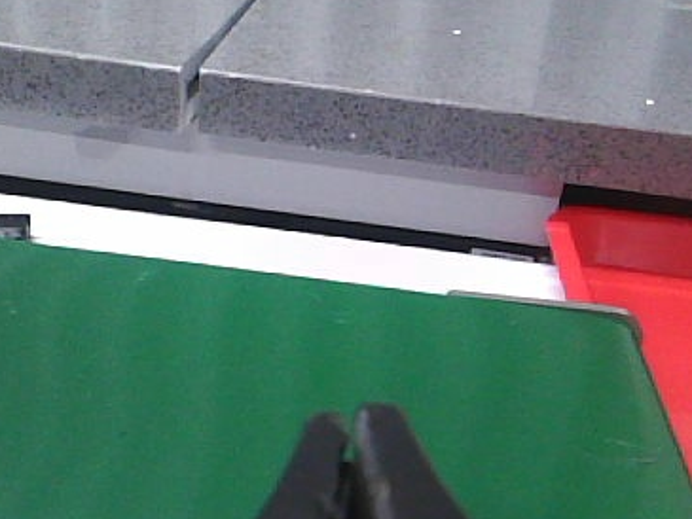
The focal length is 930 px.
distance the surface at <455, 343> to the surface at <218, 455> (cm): 11
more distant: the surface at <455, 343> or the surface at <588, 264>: surface at <588, 264>
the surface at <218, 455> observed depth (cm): 28
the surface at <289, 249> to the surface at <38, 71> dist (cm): 17
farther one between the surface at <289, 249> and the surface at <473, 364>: surface at <289, 249>
